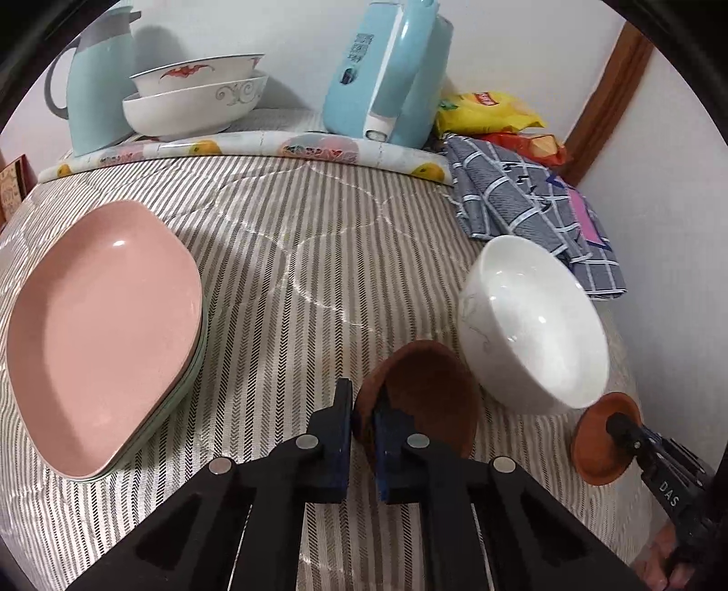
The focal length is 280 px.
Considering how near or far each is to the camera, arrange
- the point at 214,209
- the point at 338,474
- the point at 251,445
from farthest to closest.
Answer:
the point at 214,209 > the point at 251,445 > the point at 338,474

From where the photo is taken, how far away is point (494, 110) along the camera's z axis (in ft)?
0.935

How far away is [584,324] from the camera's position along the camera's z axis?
15.9 centimetres

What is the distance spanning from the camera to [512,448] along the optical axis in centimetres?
15.0

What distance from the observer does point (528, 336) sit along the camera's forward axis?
0.602 feet

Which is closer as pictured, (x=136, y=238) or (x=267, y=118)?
(x=136, y=238)

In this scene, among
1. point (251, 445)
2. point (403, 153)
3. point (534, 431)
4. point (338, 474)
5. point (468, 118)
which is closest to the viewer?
point (338, 474)

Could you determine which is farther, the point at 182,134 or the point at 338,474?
the point at 182,134

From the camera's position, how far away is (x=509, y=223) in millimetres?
209

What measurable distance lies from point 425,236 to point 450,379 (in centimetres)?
14.9

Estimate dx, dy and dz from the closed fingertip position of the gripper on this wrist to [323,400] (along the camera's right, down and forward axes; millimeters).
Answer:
(-19, 10, 13)

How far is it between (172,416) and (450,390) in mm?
143

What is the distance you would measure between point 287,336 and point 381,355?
0.184 feet

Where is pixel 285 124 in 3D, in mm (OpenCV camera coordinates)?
(-100, -260, 304)

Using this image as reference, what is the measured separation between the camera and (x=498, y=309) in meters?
0.183

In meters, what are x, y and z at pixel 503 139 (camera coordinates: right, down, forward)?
(0.203, -0.248, 0.296)

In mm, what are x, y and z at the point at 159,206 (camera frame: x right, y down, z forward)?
(-176, -97, 186)

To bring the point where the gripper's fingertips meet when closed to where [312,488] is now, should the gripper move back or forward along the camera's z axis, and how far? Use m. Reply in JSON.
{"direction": "back", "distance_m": 0.070}

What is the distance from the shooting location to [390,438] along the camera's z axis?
0.077 metres

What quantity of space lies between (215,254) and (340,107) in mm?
234

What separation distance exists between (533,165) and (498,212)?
0.130 m

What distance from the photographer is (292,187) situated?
22.9cm

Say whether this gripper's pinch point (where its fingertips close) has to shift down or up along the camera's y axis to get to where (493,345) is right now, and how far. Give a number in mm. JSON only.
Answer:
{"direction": "up", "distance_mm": 21}

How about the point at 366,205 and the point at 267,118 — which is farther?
the point at 267,118

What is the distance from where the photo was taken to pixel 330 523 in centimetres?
11.0

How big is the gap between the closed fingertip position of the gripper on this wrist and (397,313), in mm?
69

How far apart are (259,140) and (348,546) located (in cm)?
33.2
